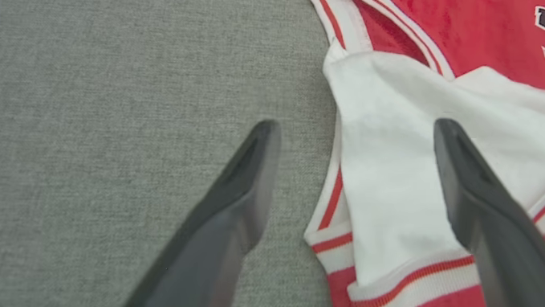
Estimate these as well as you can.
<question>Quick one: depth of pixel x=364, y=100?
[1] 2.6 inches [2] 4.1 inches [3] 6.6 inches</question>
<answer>[3] 6.6 inches</answer>
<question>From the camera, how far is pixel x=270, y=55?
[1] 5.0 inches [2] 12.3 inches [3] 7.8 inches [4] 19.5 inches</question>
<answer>[3] 7.8 inches</answer>
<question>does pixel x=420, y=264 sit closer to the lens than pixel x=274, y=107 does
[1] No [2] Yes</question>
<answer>[2] Yes</answer>
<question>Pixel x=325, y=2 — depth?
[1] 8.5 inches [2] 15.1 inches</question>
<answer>[1] 8.5 inches</answer>
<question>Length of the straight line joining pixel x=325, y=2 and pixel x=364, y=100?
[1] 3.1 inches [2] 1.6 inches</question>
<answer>[1] 3.1 inches</answer>
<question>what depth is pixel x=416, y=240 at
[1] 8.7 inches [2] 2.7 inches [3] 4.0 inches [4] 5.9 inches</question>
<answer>[4] 5.9 inches</answer>
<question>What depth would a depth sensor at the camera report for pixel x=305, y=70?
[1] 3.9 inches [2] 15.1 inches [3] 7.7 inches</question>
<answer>[3] 7.7 inches</answer>
